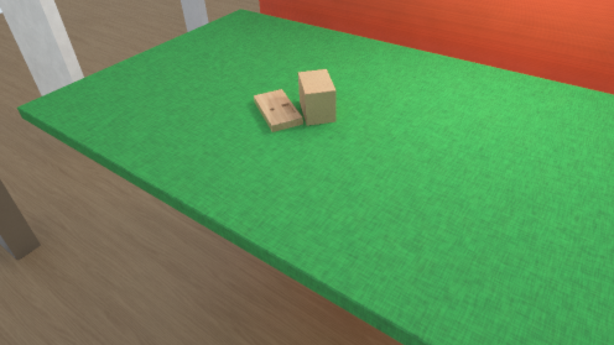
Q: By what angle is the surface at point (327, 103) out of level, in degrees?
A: 90
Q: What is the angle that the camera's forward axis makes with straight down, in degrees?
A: 49
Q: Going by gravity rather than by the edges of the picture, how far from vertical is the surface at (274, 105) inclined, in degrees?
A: 90
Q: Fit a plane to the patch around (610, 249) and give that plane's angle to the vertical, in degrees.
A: 90
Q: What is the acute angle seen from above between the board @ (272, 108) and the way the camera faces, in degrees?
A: 20
